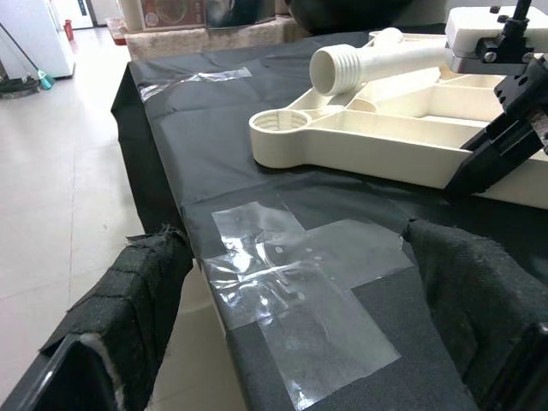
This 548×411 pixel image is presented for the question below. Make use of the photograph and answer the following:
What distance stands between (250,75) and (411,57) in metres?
0.25

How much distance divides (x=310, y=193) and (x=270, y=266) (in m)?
0.08

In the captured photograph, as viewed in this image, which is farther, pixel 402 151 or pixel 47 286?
pixel 47 286

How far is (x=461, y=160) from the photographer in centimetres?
24.5

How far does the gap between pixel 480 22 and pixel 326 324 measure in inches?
8.18

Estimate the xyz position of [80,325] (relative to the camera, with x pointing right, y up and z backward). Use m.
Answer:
(-0.035, -0.021, -0.060)

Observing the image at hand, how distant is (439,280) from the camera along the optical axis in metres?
0.09

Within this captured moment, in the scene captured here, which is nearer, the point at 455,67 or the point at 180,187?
the point at 455,67

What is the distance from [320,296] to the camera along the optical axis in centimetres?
18.9

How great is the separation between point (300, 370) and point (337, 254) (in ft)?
0.26

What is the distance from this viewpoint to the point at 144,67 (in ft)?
2.09

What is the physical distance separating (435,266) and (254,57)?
2.088 feet

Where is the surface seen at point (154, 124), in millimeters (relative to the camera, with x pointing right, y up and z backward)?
(-146, 95, -403)

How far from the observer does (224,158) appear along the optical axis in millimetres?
323

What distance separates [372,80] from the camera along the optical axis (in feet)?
1.22

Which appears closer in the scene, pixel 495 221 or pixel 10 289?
pixel 495 221

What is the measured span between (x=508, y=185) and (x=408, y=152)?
7.0cm

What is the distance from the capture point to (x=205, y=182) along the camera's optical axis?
0.29 m

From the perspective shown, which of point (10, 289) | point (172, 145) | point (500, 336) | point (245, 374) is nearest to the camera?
point (500, 336)

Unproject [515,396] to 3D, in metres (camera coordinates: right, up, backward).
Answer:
(0.042, -0.034, -0.062)

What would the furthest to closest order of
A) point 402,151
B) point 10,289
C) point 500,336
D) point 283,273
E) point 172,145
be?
1. point 10,289
2. point 172,145
3. point 402,151
4. point 283,273
5. point 500,336

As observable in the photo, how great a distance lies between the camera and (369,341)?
0.545 feet

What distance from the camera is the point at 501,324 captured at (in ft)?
0.21
